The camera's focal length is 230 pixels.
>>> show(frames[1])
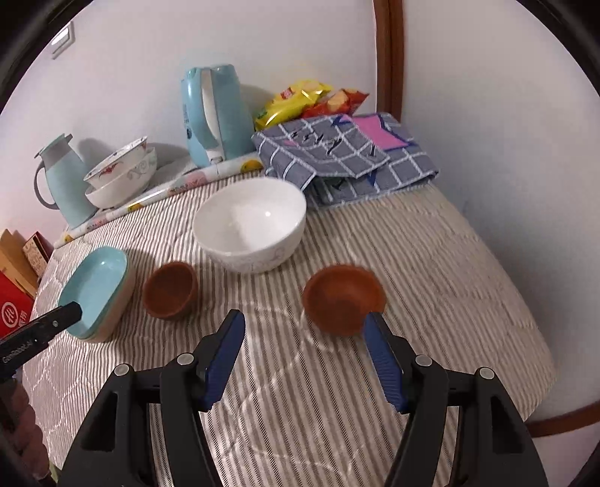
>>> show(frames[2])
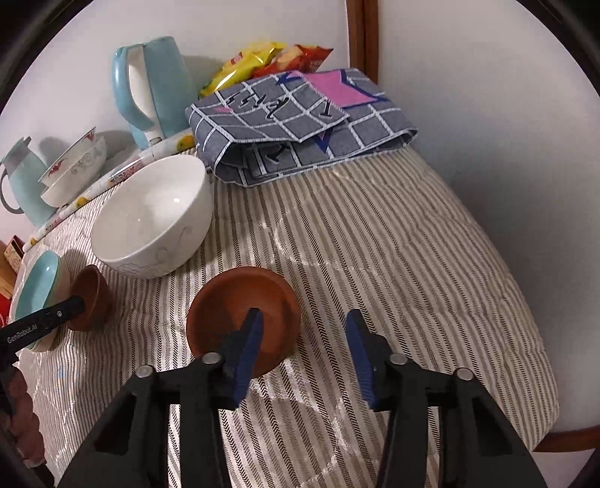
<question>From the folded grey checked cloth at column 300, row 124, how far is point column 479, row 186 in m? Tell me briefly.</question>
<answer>0.279 m</answer>
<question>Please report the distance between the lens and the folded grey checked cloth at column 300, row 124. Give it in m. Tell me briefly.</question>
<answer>0.237 m or so.</answer>
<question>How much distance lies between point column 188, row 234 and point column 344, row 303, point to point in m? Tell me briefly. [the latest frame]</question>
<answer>Around 0.119 m.</answer>
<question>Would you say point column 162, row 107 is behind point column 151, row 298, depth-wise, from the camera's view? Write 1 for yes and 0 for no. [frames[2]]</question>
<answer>1</answer>
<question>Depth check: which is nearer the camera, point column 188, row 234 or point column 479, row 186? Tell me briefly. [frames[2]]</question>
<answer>That would be point column 188, row 234.</answer>
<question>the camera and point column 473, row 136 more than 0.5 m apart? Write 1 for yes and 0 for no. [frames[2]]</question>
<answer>0</answer>
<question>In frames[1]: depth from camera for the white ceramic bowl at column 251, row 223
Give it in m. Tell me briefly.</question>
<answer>It's roughly 0.267 m from the lens.</answer>
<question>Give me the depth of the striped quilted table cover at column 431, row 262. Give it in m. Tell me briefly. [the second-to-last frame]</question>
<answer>It's about 0.240 m away.</answer>
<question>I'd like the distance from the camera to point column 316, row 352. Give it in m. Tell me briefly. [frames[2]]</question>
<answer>About 0.140 m from the camera.</answer>
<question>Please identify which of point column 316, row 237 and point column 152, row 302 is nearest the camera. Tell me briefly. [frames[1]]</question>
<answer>It's point column 152, row 302.</answer>
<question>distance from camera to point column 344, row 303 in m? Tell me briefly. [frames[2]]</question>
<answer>Somewhere near 0.157 m.</answer>
